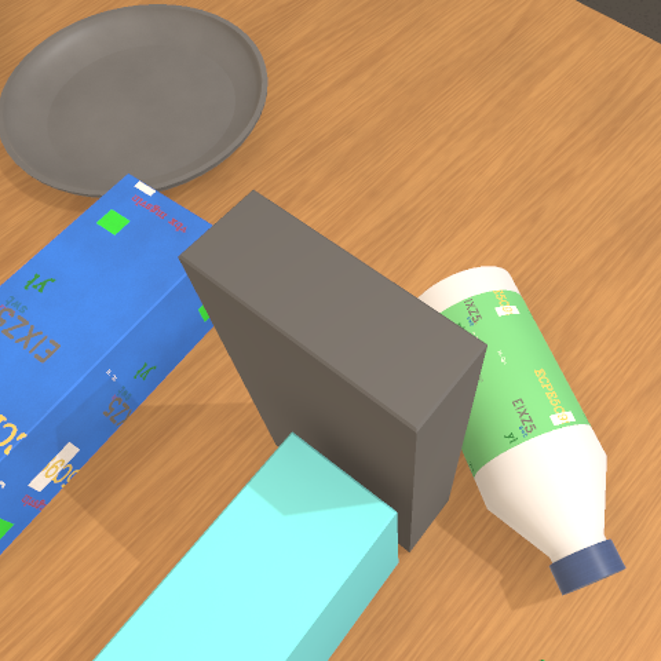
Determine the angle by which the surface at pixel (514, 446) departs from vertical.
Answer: 62°
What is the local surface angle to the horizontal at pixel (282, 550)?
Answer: 0°
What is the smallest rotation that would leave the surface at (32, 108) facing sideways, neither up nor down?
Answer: 65°
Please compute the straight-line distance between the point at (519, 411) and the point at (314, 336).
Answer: 0.14 meters
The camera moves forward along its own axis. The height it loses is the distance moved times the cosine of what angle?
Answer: 29°
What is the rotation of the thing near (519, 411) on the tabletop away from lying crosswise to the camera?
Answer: 72°
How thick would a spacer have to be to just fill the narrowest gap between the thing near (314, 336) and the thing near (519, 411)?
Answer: 0.01 meters
